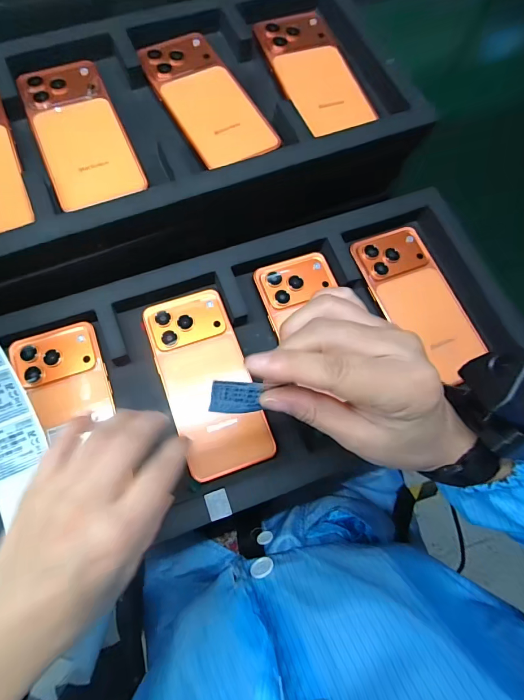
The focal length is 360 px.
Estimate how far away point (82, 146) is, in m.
0.317
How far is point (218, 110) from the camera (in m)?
0.336
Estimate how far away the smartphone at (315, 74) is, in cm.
35.4
